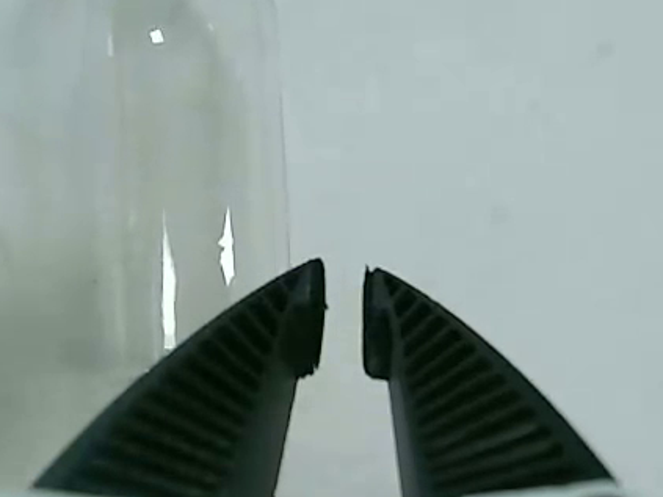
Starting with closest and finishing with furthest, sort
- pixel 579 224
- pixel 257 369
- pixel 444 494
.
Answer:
pixel 444 494, pixel 257 369, pixel 579 224

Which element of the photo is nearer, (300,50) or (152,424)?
(152,424)

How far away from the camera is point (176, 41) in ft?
0.638

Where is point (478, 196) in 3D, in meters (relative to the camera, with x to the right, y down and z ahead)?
(0.047, -0.016, 0.220)

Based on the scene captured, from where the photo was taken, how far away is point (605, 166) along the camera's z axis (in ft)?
0.784

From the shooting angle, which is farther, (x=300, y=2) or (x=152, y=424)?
(x=300, y=2)

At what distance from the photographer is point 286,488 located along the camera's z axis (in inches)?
7.58

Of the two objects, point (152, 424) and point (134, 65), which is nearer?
point (152, 424)

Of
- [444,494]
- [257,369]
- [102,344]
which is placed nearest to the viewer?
[444,494]

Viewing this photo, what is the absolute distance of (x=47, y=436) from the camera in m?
0.176

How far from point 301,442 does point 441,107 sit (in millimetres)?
109

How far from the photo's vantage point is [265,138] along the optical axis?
200 millimetres

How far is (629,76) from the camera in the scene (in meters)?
0.247

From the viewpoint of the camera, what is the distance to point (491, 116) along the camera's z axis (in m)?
0.225

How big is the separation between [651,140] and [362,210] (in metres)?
0.117

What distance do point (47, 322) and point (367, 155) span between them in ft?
0.316

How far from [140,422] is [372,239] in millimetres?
120

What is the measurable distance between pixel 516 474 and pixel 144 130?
0.139m

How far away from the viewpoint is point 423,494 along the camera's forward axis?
0.276 feet

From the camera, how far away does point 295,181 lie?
0.201m

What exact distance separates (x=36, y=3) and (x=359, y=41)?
88mm

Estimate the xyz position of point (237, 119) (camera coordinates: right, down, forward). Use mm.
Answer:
(-26, -36, 198)

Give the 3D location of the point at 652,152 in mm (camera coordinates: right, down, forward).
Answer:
(116, -34, 247)
